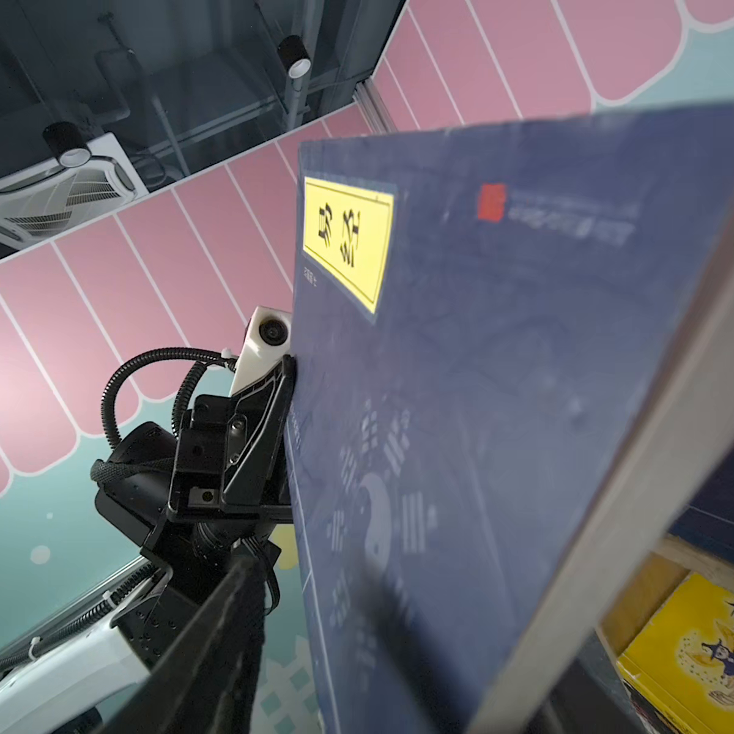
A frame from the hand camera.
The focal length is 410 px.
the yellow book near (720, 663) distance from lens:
26.9 centimeters
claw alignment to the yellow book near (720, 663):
23.3 centimeters right, 20.5 centimeters down
